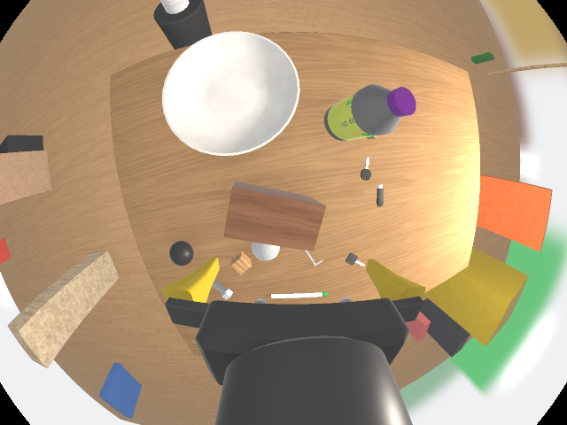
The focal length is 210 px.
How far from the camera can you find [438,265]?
43.1 centimetres

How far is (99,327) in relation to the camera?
126.9 centimetres

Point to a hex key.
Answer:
[312,258]

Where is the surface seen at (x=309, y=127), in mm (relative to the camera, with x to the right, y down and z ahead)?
(40, -132, 297)

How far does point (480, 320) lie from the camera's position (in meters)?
0.816

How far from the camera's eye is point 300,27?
0.999 metres

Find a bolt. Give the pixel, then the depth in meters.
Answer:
(223,290), 0.326 meters

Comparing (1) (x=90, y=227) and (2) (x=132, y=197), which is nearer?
(2) (x=132, y=197)

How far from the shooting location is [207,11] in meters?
0.861

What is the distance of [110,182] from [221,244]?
52.24 inches

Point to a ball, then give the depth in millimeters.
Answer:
(265, 251), 288 millimeters

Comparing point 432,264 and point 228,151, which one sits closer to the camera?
point 228,151

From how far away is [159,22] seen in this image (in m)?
0.190

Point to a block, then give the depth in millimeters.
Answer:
(273, 217), 245 millimeters

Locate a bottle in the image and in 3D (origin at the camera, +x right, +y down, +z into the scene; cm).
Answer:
(368, 112), at (9.2, -10.7, 19.0)

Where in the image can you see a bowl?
(230,93)

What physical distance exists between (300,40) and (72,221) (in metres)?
1.924

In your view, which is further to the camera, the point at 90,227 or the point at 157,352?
the point at 157,352

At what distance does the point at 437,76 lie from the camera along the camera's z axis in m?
0.306

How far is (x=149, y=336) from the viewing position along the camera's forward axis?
137.4cm

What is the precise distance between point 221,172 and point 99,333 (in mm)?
2508

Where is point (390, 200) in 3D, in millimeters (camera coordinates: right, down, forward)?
(202, -23, 352)

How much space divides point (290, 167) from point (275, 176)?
0.027m
